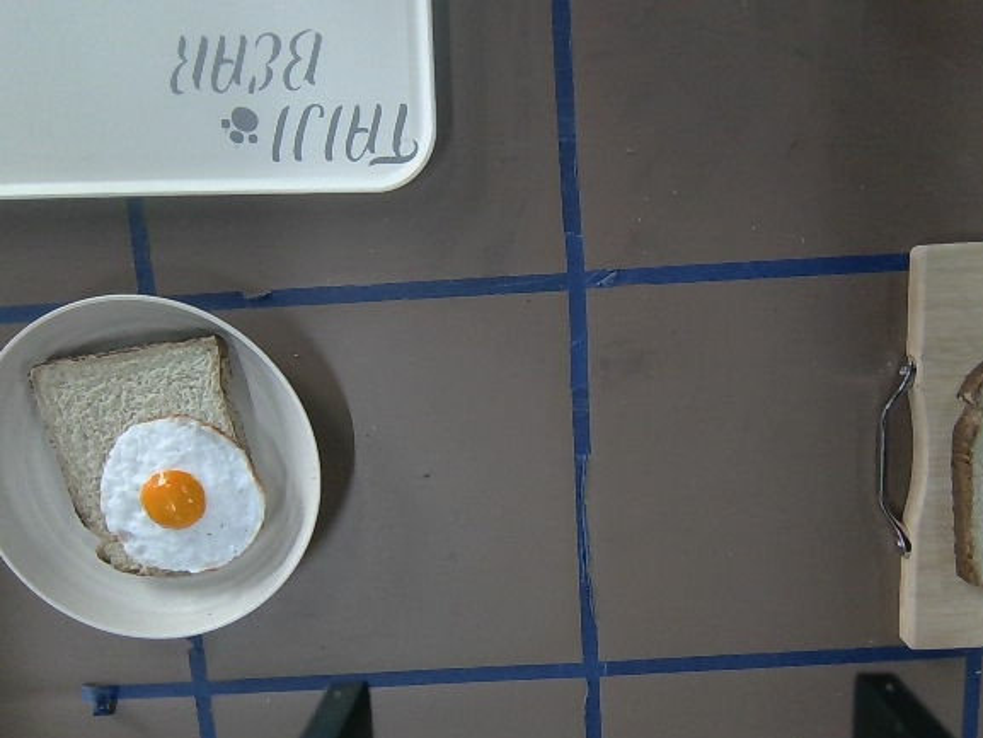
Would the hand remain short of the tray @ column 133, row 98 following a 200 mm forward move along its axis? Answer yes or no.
Yes.
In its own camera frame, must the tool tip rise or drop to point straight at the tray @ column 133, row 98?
Up.
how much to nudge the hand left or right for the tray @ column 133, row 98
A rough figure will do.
Left: 241 mm.
